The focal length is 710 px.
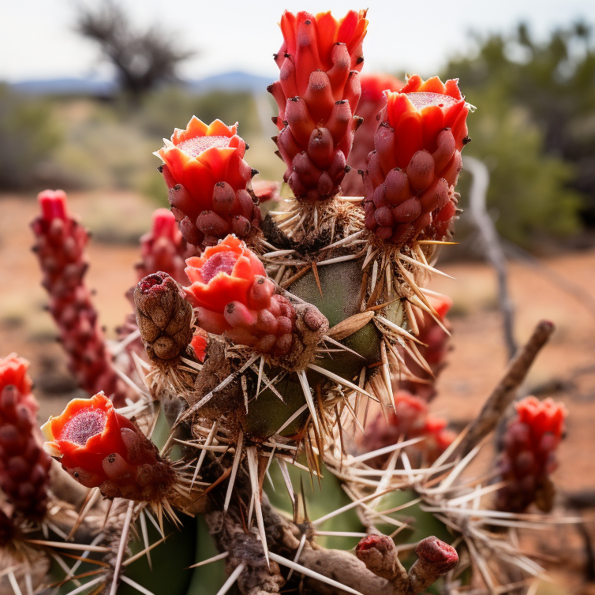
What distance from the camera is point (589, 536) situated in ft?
8.99

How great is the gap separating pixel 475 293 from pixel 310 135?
6.10 metres

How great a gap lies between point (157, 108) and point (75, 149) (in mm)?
4598

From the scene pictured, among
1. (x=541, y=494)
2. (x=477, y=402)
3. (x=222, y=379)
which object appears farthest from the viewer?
(x=477, y=402)

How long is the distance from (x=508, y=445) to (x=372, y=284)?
35.1 inches

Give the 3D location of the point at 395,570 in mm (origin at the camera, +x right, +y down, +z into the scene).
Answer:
(156, 432, 1118)

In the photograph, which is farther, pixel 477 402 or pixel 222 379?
pixel 477 402

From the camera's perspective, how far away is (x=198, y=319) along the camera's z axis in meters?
1.01

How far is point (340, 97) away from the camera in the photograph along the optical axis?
3.92 feet

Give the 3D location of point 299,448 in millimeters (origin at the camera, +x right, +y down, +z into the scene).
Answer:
(3, 270, 1259)

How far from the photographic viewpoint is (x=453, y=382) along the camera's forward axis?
527cm

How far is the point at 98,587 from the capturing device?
4.39 feet

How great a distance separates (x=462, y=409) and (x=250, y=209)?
3765 mm

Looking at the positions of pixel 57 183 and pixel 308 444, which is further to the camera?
pixel 57 183

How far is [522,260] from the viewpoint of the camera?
9.51ft

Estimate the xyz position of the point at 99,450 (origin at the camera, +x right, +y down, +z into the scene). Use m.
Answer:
(-0.30, 0.23, 1.06)

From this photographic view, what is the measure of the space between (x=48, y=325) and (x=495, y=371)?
367 cm

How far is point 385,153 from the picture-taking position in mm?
1094

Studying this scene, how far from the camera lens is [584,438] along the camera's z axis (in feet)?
14.1

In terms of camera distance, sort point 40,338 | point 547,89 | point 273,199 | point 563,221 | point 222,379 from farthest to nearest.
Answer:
1. point 547,89
2. point 563,221
3. point 40,338
4. point 273,199
5. point 222,379

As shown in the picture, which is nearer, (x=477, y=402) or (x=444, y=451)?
(x=444, y=451)

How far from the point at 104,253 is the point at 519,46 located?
26.7 feet

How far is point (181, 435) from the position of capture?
55.0 inches
